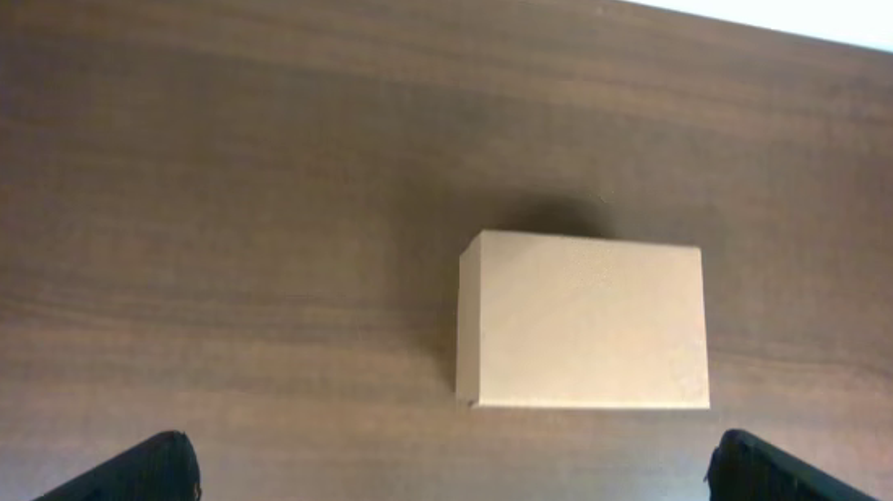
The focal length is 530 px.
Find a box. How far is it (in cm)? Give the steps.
Position in the image: (580, 307)
Opposite edges: (582, 407), (585, 239)
Apparent span = sqrt((585 - 582)**2 + (407 - 239)**2) = 168 px
Physical span ~ 13.7 cm
Depth = focal length * physical span / apparent span = 530 * 13.7 / 168 = 43.2 cm
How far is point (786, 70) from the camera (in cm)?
64.8
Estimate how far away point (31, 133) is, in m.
0.473
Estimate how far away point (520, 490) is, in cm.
49.3
